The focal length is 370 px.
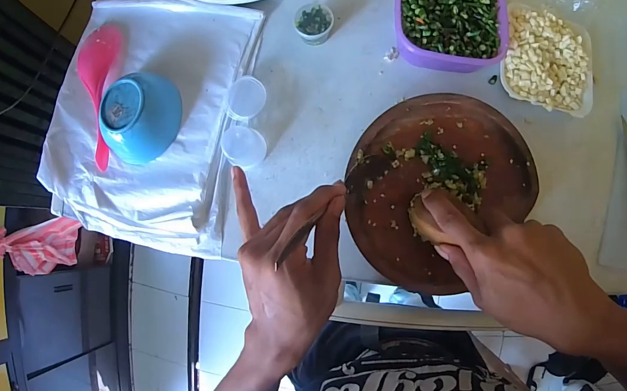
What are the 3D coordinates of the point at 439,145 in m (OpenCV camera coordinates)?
(0.122, -0.049, 0.341)

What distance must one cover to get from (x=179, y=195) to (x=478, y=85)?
34.2 cm

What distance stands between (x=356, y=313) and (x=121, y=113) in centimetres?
32.1

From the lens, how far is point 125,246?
1245mm

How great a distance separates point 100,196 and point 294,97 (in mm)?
250

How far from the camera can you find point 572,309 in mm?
197

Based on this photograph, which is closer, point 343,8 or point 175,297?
point 343,8

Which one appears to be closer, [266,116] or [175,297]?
[266,116]

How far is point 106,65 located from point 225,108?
17.0cm

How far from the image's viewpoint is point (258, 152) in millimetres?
366

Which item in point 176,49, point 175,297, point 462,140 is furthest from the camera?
point 175,297

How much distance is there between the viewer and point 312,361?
435 millimetres

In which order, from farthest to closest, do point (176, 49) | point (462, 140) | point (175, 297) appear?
1. point (175, 297)
2. point (176, 49)
3. point (462, 140)

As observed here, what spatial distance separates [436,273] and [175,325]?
4.062 feet

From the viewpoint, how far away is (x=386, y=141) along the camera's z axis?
34.3 cm

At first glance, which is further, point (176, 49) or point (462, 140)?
point (176, 49)

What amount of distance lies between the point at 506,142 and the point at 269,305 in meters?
0.27

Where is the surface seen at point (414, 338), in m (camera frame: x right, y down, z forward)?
(0.124, 0.187, 0.439)

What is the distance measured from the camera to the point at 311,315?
0.26 meters

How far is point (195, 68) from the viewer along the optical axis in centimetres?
38.0

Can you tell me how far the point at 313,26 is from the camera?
35.0cm

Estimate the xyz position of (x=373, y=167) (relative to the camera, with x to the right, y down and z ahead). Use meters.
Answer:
(0.055, -0.026, 0.335)

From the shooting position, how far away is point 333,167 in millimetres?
369
